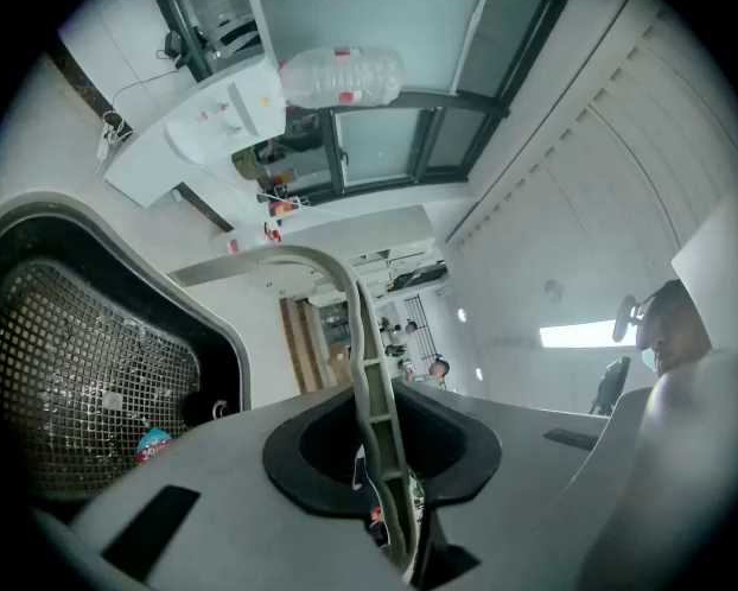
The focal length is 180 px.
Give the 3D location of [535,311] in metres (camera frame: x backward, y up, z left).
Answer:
(-1.608, -0.181, -1.902)

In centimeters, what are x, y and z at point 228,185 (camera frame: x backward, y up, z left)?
(-87.2, 70.6, 90.1)

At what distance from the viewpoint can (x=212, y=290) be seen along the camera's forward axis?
1.012 m

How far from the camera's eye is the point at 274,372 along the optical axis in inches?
61.43

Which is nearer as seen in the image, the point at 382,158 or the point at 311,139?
the point at 311,139

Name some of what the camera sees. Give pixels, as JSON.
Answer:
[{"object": "mesh wall", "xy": [72, 374]}, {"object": "pale strip", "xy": [369, 374]}]

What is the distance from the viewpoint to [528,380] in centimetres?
177.4

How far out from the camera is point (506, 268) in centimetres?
194.4

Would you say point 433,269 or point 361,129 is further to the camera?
point 433,269

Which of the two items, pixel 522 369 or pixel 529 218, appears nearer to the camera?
pixel 529 218

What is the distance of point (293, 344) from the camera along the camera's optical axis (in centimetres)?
203.7

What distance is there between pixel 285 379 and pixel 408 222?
2.065m

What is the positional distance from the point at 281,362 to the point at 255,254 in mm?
2018

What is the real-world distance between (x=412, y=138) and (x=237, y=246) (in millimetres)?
1618

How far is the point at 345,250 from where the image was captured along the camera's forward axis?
5.164ft

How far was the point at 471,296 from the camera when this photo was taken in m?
2.837

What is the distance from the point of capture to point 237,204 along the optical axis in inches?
41.51

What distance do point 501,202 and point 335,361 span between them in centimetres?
330.5
